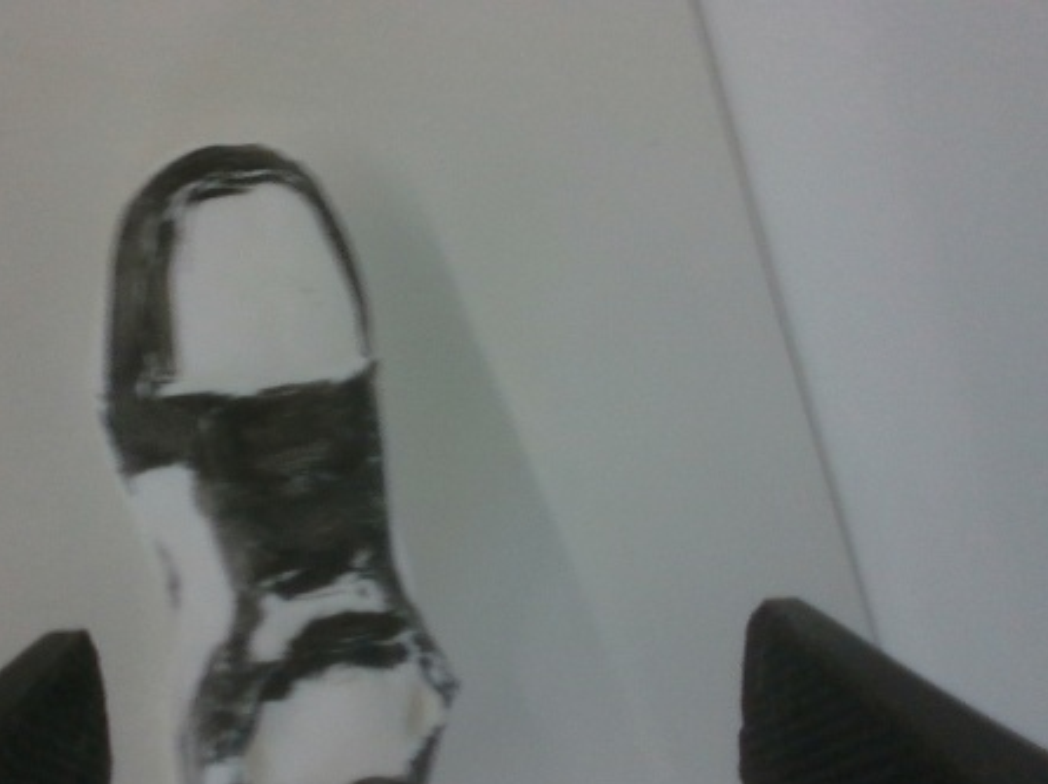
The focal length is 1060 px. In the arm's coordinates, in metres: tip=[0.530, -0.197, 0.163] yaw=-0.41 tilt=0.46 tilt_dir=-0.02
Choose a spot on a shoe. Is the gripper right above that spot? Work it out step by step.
Shoe: pixel (272, 519)
Spot straight below the gripper: (250, 513)
Error right in the image: about 0.004 m
Error up in the image: about -0.002 m
Image right, in the arm's axes = (cos(yaw), sin(yaw)) = (cos(-0.41), sin(-0.41)) = (0.917, -0.399)
Image up, in the arm's axes = (-sin(yaw), cos(yaw)) = (0.399, 0.917)
Move = error right * image right + error up * image up = 0.004 * (0.917, -0.399) + (-0.002) * (0.399, 0.917) = (0.003, -0.003) m
New position = tip + move = (0.530, -0.197) + (0.003, -0.003) = (0.533, -0.200) m
Length of the move = sqrt(0.003^2 + (-0.003)^2) = 0.004 m
Lined up (within 0.02 m)? 0.004 < 0.02, so yes
